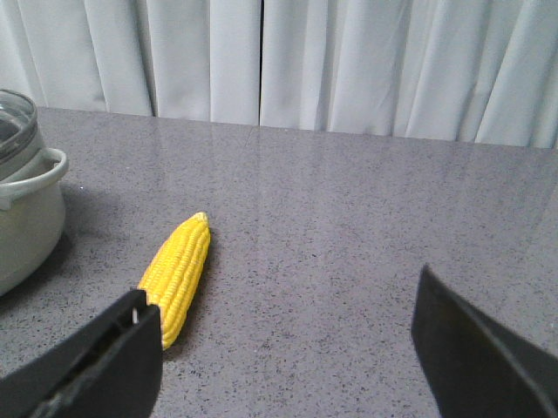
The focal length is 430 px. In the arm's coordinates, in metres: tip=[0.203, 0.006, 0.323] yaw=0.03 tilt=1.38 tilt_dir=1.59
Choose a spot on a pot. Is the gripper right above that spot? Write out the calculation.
Pot: at (31, 167)
Spot straight below the gripper: below the image
Error right in the image ≈ -0.215 m
Error up in the image ≈ 0.255 m
Image right, in the arm's axes = (cos(yaw), sin(yaw)) = (cos(0.03), sin(0.03)) = (1.000, 0.030)
Image up, in the arm's axes = (-sin(yaw), cos(yaw)) = (-0.030, 1.000)
Move = error right × image right + error up × image up = -0.215 × (1.000, 0.030) + 0.255 × (-0.030, 1.000) = (-0.223, 0.249) m
Target = tip + move = (0.203, 0.006) + (-0.223, 0.249) = (-0.020, 0.255) m
Distance to move = √((-0.223)² + 0.249²) = 0.334 m
Lined up (within 0.02 m)? 0.334 ≥ 0.02, so no
